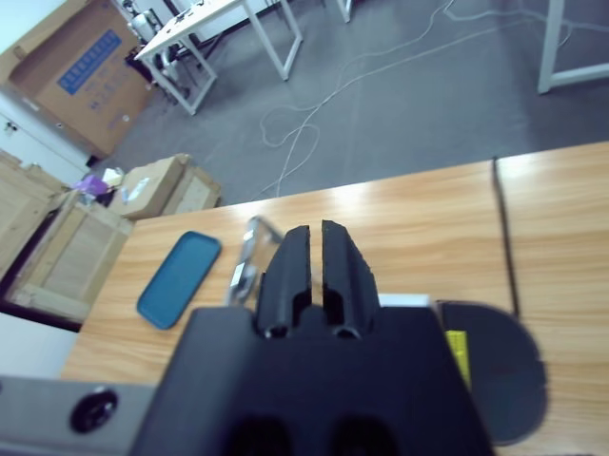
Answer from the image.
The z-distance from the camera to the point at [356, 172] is 1700 mm.
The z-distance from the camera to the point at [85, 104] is 3656 mm.
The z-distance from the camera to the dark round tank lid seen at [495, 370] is 211 mm.
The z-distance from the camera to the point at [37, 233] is 958 mm.
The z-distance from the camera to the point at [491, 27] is 1837 mm.
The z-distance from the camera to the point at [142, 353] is 639 mm.
